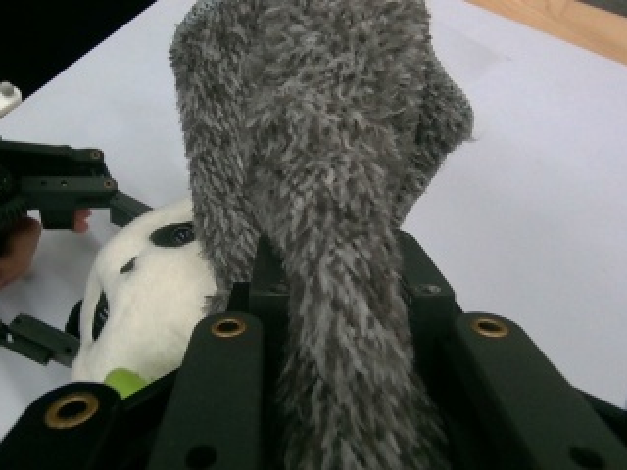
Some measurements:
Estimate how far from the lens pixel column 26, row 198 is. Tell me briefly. Measured from the camera, pixel column 26, row 198 is 22.4 cm away.
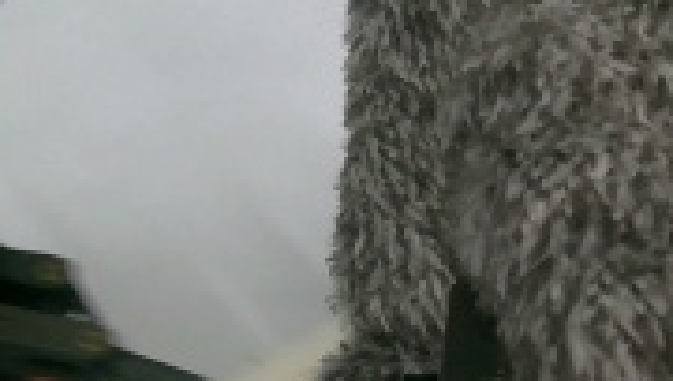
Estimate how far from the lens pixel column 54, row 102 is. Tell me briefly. Measured from the camera, pixel column 54, row 102 is 39.4 cm away.
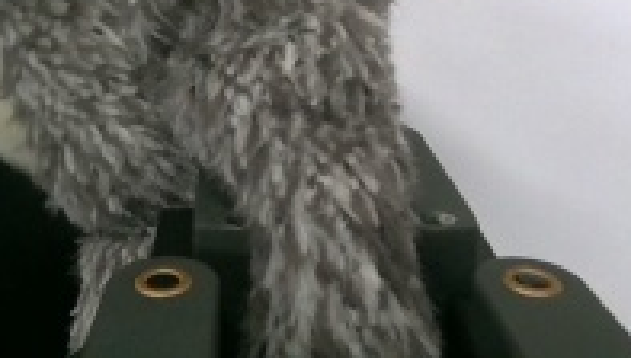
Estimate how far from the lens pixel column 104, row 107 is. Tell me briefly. Measured from the camera, pixel column 104, row 107 is 9.1 cm away.
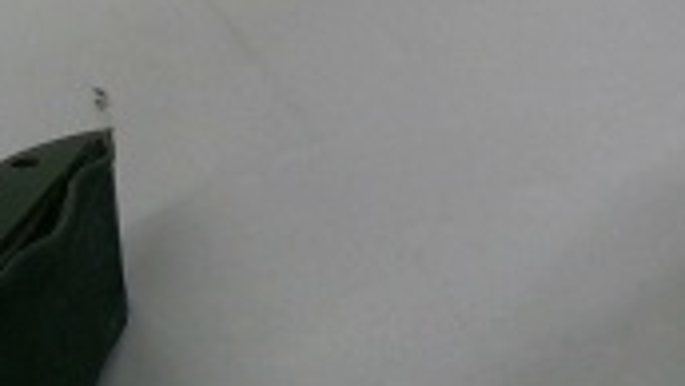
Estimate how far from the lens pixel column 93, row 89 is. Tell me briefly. Measured from the camera, pixel column 93, row 89 is 12.7 cm away.
